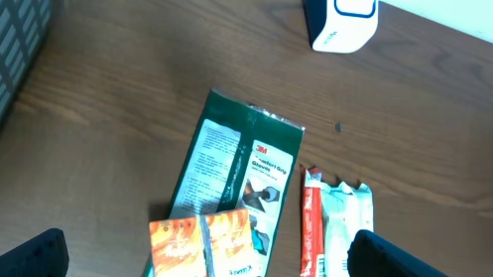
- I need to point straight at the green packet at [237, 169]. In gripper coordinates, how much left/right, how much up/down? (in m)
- Right by 0.039 m; down by 0.146 m.
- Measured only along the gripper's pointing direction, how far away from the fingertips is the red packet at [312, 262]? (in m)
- 0.215 m.
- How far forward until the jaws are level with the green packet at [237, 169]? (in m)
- 0.274 m.
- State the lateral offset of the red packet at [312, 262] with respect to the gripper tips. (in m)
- Right by 0.132 m.
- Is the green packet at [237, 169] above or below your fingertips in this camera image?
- Above.
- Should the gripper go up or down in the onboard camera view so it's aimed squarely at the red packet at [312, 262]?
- Down.
